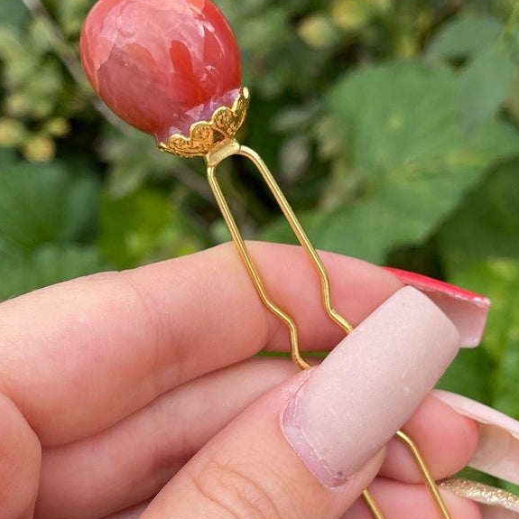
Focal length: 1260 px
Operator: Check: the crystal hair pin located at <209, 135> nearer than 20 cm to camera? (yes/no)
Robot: Yes.
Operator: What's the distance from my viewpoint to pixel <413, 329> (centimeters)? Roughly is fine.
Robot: 16 cm.
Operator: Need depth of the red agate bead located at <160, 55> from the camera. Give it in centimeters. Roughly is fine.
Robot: 15 cm.
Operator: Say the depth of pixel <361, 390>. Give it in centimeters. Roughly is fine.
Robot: 15 cm.
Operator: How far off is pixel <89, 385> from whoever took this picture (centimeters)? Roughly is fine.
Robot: 17 cm.
